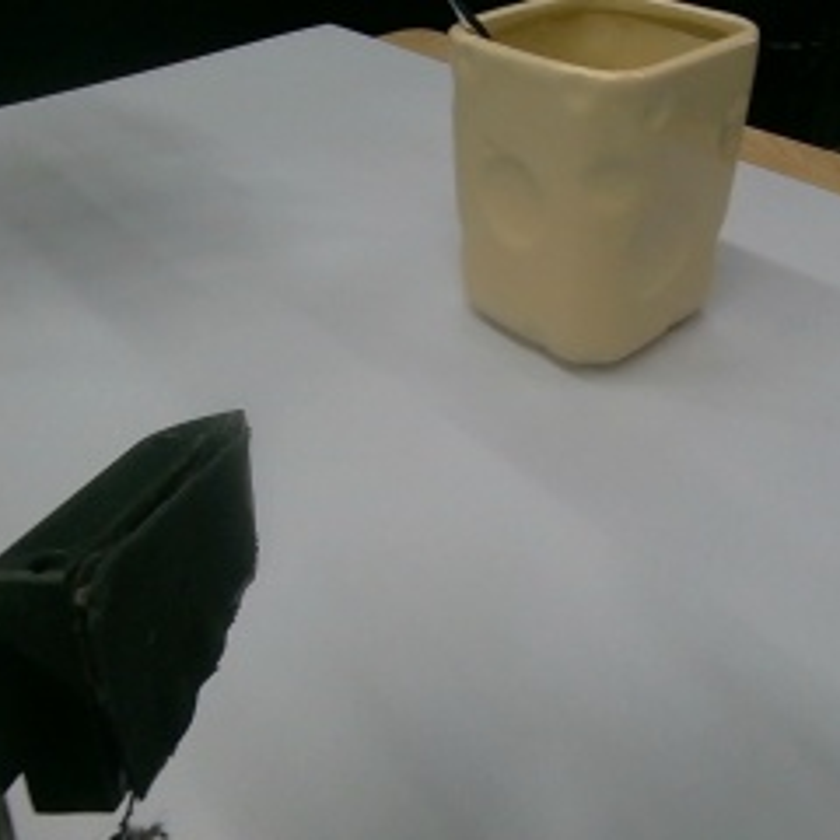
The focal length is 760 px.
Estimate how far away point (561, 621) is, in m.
0.209
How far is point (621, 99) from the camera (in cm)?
21.5
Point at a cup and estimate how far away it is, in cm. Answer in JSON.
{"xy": [607, 82], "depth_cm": 21.2}
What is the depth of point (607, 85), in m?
0.213
